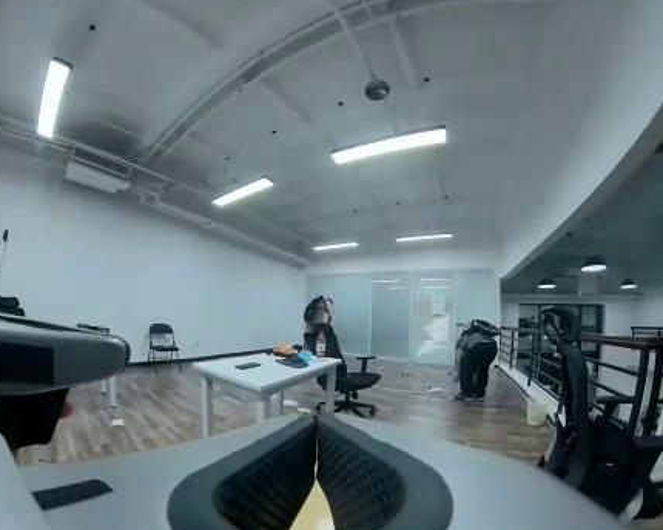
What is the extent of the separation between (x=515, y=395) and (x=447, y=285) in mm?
3196

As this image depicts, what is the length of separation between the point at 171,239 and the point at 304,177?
2868 millimetres

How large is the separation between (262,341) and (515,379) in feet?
19.048

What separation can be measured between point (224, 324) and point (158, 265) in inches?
76.71

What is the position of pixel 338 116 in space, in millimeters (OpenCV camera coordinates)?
(109, -2029, 2973)

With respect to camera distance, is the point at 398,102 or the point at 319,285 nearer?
the point at 398,102

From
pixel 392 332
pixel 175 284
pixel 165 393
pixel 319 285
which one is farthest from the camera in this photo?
pixel 319 285

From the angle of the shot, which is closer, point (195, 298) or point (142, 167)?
point (142, 167)

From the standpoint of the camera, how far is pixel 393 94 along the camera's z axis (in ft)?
8.381

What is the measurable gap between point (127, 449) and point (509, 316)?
9.568m

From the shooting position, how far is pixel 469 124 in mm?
2809

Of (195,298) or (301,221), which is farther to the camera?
(301,221)

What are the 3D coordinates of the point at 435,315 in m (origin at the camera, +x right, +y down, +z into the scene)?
(2.638, 1.211, 5.537)

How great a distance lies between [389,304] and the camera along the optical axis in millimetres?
6083

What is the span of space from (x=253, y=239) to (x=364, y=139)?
10.745ft

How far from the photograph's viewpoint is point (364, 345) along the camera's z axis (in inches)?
239.51

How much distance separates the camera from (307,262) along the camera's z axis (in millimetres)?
7008

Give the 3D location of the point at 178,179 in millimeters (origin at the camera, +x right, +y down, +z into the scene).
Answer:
(-2805, -1672, 3794)

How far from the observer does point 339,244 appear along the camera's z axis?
20.066 feet

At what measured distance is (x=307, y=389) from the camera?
3175 millimetres

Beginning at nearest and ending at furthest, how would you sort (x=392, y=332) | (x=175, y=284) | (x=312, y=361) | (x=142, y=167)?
(x=312, y=361), (x=142, y=167), (x=175, y=284), (x=392, y=332)

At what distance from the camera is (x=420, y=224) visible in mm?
5954

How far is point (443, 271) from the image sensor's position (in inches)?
224.30
